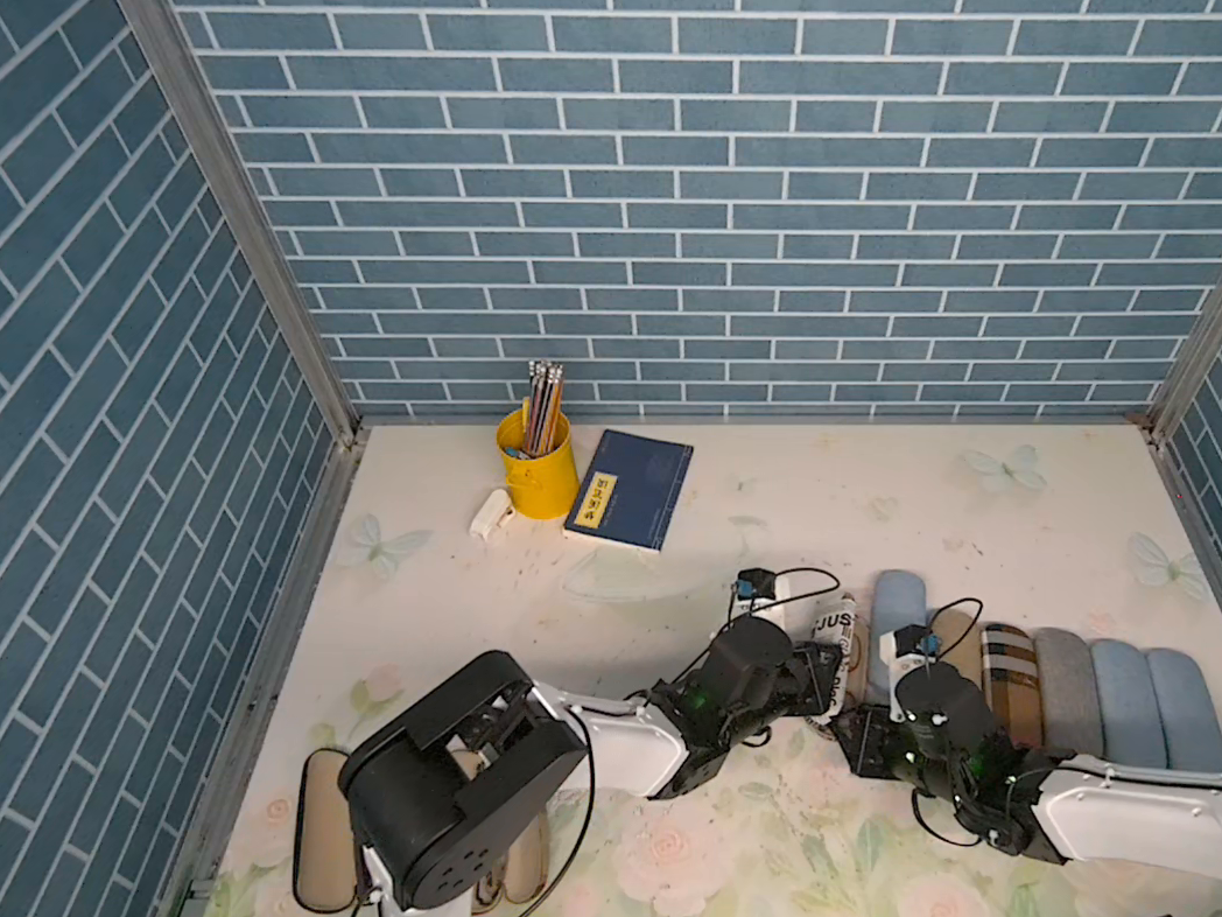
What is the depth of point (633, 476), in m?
1.152
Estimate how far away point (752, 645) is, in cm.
72.3
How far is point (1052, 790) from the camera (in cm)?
63.8
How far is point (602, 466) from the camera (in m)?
1.168
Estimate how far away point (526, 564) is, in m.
1.078
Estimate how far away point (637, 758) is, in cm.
61.3
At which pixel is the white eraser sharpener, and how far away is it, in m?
(497, 511), 1.085 m
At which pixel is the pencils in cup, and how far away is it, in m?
(546, 382), 1.042 m
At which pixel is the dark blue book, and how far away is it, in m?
(630, 490), 1.135 m
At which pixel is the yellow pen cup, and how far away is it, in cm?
(539, 487), 106.3 cm
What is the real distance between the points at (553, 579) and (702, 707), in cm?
38.9
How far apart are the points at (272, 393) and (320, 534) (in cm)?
19.3
